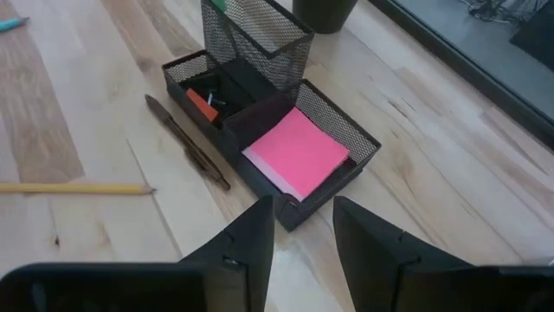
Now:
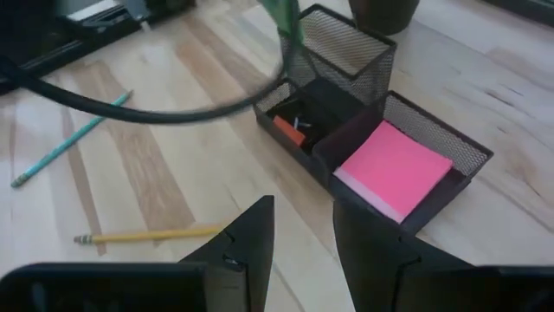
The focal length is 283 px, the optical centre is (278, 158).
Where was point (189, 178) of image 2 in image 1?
[85, 129]
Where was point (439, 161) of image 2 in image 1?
[338, 150]
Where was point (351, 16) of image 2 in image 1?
[290, 9]
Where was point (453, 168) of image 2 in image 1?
[349, 157]
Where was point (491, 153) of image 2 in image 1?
[379, 145]
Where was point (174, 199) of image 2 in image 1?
[61, 148]
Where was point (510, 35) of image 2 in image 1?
[415, 60]
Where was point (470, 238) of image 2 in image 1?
hidden
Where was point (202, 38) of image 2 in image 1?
out of view
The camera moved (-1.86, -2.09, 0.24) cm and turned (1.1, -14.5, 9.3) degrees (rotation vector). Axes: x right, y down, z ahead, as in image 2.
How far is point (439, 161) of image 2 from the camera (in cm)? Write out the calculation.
Same point in image 1: (338, 150)
Lens distortion: small
With the camera's turn undone = (338, 150) rotated by (-1.1, 14.5, -9.3) degrees = (417, 138)
Disparity in y = 138 - 161 = -23 px
Pixels from centre = 138 - 158 = -20 px
Depth = (focal length * move down - pixels from centre * move ahead) / disparity = (283 * (-2.09) - (-20) * 0.24) / (-23) = (-591.47 - (-4.8)) / (-23) = -586.67 / (-23) = 25.5 cm
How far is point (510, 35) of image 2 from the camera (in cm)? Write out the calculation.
Same point in image 1: (415, 60)
Lens distortion: small
With the camera's turn undone = (415, 60) rotated by (-1.1, 14.5, -9.3) degrees = (494, 19)
Disparity in x = 494 - 510 = -16 px
Pixels from centre = 494 - 278 = 216 px
Depth = (focal length * move right - pixels from centre * move ahead) / disparity = (283 * (-1.86) - 216 * 0.24) / (-16) = (-526.38 - 51.84) / (-16) = -578.22 / (-16) = 36.1 cm
